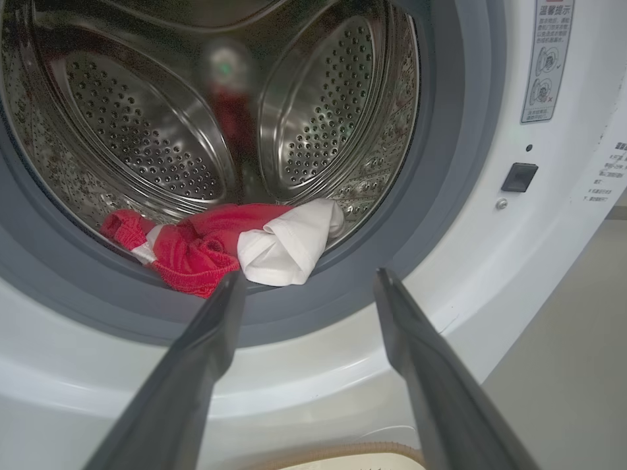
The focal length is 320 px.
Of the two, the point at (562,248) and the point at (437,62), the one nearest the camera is the point at (437,62).
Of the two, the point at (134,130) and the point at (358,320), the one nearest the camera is the point at (358,320).
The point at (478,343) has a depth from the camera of 33.5 cm.
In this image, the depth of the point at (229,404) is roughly 30.9 cm.
